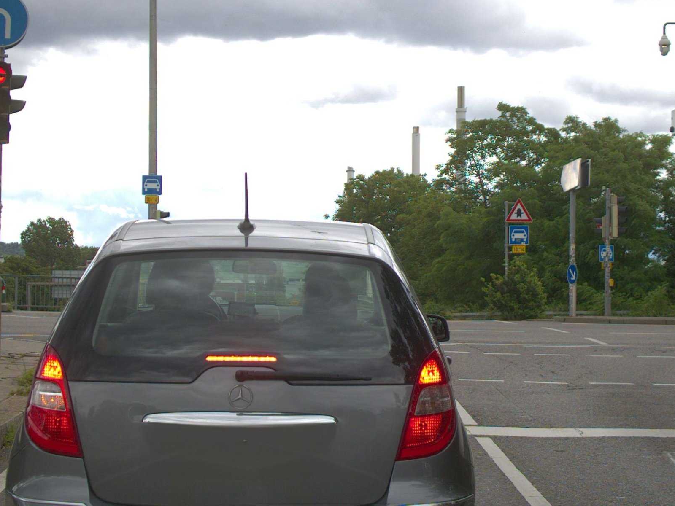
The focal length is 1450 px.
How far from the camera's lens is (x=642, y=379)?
1646 centimetres

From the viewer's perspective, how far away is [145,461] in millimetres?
5045

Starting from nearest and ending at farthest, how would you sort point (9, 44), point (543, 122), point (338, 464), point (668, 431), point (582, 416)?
point (338, 464) < point (668, 431) < point (582, 416) < point (9, 44) < point (543, 122)

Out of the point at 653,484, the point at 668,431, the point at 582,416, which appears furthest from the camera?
the point at 582,416

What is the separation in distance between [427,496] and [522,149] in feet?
222

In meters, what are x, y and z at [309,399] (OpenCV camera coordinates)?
(-0.10, 0.51, 5.09)

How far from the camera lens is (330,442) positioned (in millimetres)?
5093

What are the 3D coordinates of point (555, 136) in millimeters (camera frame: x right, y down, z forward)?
(11357, -6035, 75344)

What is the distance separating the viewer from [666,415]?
1289cm

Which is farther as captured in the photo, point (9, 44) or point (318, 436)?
point (9, 44)

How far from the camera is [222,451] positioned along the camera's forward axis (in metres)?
5.12

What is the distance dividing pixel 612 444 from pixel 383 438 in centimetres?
610

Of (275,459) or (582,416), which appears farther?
(582,416)

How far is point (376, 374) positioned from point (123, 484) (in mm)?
982

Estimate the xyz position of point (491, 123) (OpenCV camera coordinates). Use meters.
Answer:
(7.94, -6.64, 74.44)

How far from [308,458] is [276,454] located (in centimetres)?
13

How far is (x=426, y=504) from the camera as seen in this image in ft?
16.7

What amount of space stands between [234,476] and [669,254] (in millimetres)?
49537

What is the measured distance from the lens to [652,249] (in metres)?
52.6

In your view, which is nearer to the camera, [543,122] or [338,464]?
[338,464]

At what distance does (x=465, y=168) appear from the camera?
74.0m

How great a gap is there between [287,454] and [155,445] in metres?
0.46

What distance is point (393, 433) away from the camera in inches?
200
